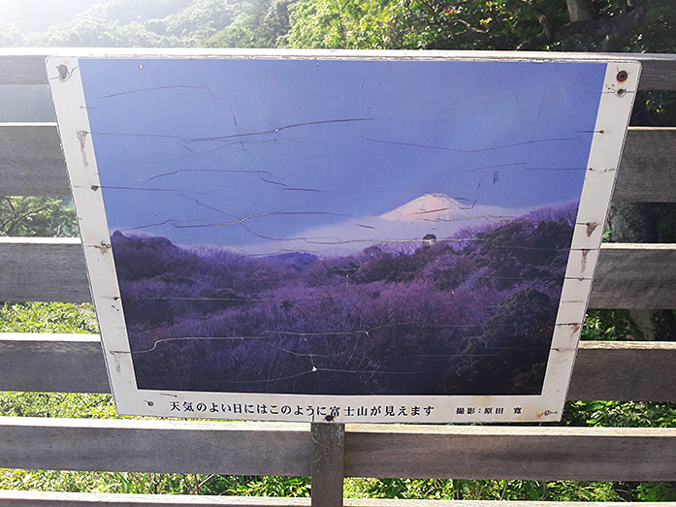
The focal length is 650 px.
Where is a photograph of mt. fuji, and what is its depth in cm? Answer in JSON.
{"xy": [339, 221], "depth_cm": 103.7}
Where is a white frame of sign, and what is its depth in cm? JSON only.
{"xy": [342, 403], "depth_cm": 116.5}
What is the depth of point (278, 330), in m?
1.118
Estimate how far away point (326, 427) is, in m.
1.200
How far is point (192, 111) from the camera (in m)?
0.978
